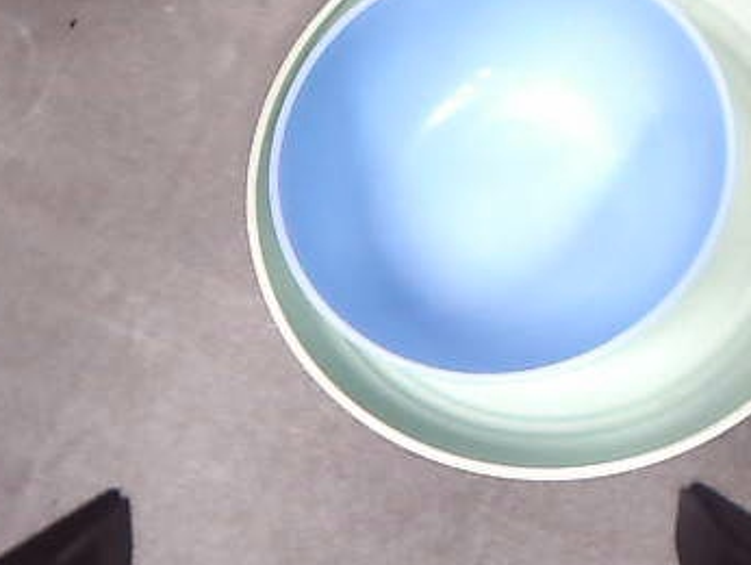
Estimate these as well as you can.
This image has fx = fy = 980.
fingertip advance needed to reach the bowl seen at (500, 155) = 23.9 centimeters
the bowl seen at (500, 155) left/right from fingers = right by 3.4 centimeters
